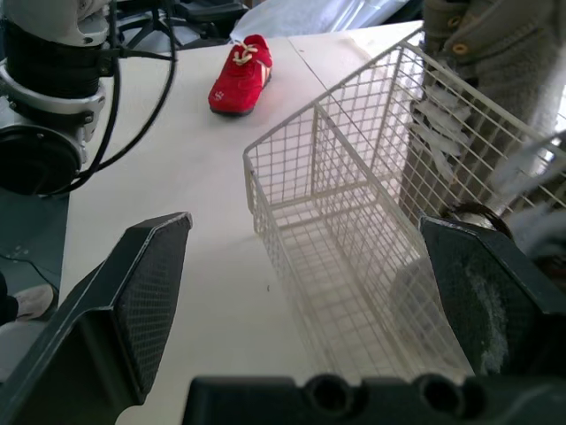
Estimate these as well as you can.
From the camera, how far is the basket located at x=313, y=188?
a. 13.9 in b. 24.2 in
a. 13.9 in
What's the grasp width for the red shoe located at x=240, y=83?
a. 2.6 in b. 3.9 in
a. 2.6 in
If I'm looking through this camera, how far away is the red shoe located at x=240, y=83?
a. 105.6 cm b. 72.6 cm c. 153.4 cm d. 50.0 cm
d. 50.0 cm
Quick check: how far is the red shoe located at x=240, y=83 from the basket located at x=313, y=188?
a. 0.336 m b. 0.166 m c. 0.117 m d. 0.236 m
d. 0.236 m
